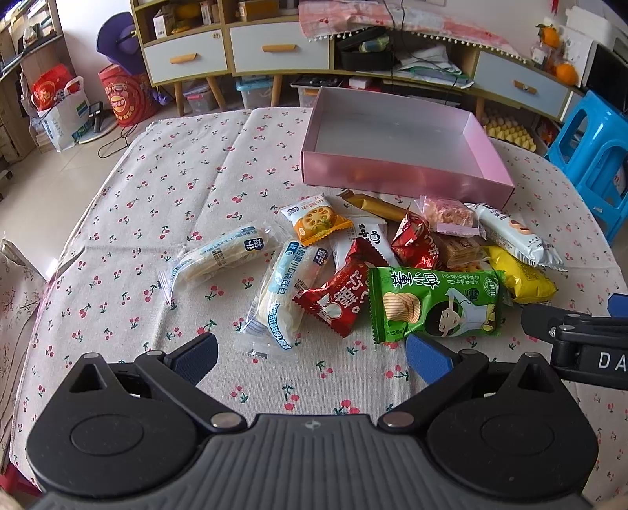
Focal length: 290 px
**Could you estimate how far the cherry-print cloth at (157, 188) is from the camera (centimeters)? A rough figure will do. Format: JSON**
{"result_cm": 33}

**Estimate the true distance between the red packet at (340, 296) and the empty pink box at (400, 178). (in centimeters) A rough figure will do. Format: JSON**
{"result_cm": 16}

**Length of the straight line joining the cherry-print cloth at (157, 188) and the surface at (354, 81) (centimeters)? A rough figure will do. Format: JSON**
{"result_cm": 92}

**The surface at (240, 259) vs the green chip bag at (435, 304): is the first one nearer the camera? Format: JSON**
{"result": false}

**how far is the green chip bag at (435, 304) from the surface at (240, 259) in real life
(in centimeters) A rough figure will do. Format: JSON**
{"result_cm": 16}

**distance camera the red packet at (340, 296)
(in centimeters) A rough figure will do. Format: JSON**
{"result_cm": 21}

